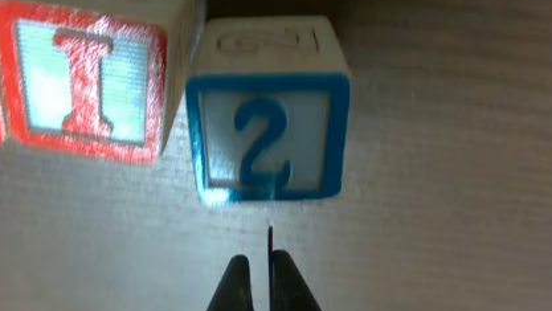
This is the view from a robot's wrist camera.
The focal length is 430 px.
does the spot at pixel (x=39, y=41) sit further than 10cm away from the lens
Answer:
nope
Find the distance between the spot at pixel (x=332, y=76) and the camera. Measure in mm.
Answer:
73mm
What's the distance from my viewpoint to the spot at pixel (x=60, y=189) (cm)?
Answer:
12.6cm
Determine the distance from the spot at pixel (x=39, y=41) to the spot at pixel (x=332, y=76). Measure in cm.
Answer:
5.0cm
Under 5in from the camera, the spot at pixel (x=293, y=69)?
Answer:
yep
